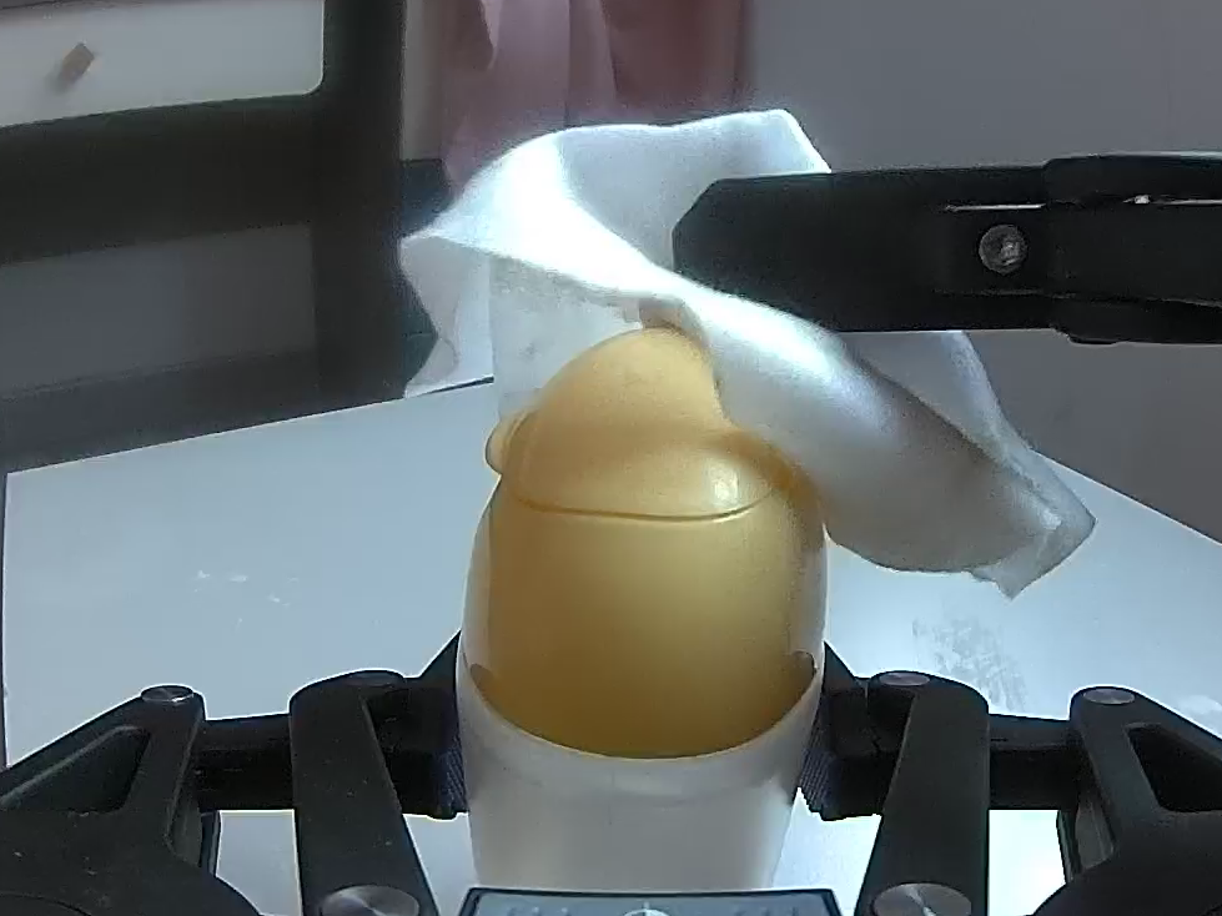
Which object lies further away from the lens, the white drawer or the cloth at <547, 256>? Use a full sentence. Answer: Of the white drawer and the cloth at <547, 256>, the more remote from the camera is the white drawer.
check: width of the gold domed cap < 1 cm? Answer: no
